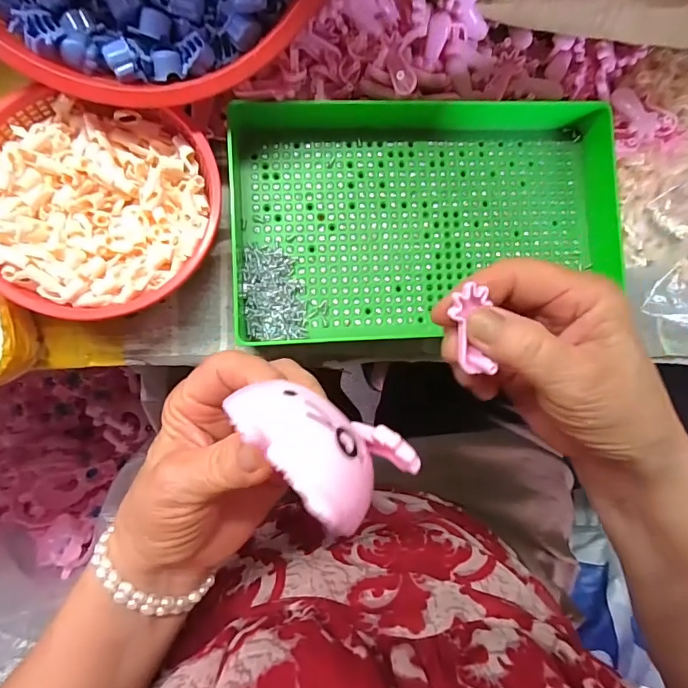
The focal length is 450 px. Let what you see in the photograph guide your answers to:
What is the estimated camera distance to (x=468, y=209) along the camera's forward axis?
11.92 inches

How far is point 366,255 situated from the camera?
0.970 feet

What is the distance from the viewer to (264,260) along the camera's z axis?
0.284 metres

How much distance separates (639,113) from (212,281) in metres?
0.304

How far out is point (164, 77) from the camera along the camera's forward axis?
9.68 inches

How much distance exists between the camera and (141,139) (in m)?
0.264

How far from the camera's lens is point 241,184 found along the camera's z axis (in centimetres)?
29.1

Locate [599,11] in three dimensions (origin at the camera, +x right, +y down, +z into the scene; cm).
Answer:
(15.8, -20.6, 27.7)

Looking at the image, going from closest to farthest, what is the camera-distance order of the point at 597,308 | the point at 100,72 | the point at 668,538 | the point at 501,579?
1. the point at 597,308
2. the point at 668,538
3. the point at 100,72
4. the point at 501,579

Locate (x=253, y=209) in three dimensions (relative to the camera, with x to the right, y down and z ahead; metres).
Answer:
(-0.059, -0.088, 0.291)

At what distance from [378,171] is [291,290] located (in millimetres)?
100

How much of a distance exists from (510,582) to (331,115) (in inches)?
12.77

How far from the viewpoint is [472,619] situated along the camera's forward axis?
24.8 centimetres

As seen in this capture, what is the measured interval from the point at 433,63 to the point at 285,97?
0.335ft

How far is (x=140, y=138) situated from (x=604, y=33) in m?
0.296

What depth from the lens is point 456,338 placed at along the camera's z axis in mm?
201

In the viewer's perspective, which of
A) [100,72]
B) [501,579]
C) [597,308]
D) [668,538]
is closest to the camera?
[597,308]

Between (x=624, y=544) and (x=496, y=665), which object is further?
(x=624, y=544)

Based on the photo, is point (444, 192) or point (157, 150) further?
point (444, 192)

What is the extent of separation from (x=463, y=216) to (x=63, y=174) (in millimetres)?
244

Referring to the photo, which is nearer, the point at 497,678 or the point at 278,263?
the point at 497,678

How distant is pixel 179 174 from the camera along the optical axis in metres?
0.268

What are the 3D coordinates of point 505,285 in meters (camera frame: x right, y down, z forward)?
(0.072, -0.026, 0.199)
